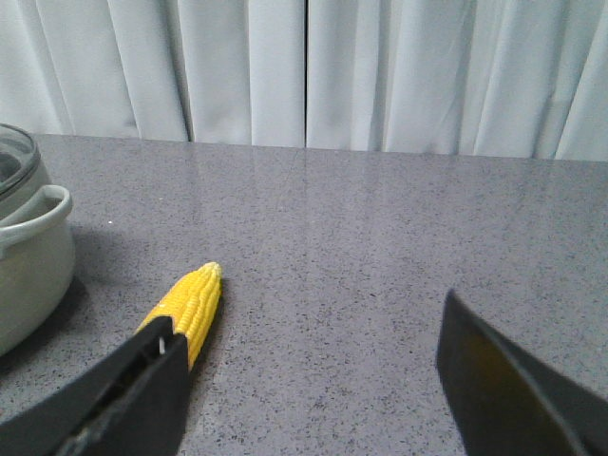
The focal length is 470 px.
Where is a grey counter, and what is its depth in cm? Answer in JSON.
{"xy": [380, 227], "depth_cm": 56.3}
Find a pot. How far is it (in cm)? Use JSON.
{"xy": [28, 267], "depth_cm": 36.4}
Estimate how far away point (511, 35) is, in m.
0.653
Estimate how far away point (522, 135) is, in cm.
72.5
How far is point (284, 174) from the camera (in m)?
0.691
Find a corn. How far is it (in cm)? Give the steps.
Pixel: (191, 307)
Endpoints: (168, 291), (213, 322)
Span in pixels = √((213 − 168)² + (322 − 291)²) = 55 px
Physical span ≈ 4.5 cm
Depth = focal length × physical span / span in pixels = 470 × 4.5 / 55 = 38.5 cm
